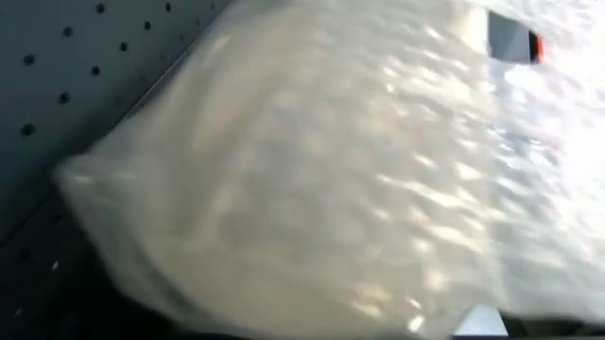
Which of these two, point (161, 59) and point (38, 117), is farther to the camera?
point (161, 59)

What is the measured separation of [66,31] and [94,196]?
0.328 feet

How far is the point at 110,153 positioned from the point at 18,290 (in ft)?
0.306

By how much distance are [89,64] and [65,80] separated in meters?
0.018

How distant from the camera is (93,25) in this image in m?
0.190

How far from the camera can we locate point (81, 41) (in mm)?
185

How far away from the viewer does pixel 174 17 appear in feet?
0.803

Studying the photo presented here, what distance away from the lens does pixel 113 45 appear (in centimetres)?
20.5

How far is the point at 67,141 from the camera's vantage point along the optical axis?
190 mm

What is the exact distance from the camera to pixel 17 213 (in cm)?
17.5

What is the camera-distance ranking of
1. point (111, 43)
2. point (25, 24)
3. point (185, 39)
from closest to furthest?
1. point (25, 24)
2. point (111, 43)
3. point (185, 39)

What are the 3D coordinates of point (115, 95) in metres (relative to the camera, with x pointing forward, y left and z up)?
(0.213, 0.127, 0.054)

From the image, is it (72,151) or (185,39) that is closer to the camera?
(72,151)

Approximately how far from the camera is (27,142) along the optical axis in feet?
0.561

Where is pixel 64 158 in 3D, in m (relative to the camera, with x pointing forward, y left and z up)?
(0.192, 0.146, 0.010)

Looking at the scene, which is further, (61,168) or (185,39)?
(185,39)

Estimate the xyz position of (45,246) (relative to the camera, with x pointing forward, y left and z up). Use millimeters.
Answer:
(190, 156, -44)

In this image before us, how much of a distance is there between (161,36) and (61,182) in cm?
12.6

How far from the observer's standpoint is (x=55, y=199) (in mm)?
191

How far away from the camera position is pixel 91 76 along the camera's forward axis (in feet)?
0.640

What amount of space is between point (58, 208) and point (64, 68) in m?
0.085

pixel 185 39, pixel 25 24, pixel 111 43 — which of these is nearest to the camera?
pixel 25 24

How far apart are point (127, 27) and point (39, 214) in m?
0.131
